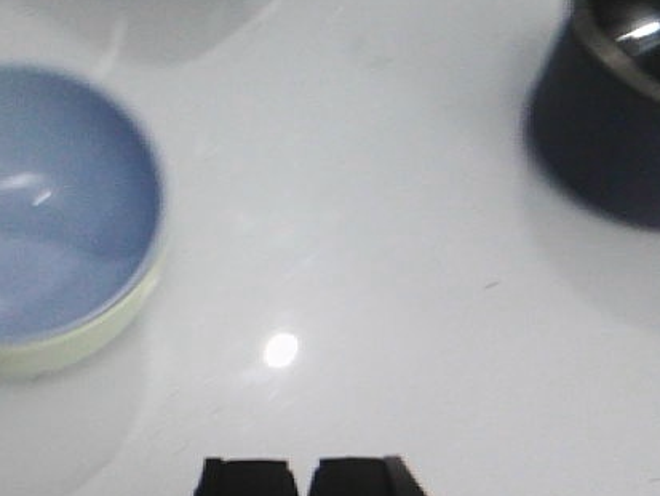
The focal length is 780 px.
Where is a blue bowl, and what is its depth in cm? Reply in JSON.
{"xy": [3, 197], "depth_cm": 39.9}
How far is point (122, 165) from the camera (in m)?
0.386
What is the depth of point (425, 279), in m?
0.440
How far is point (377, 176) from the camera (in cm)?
48.4
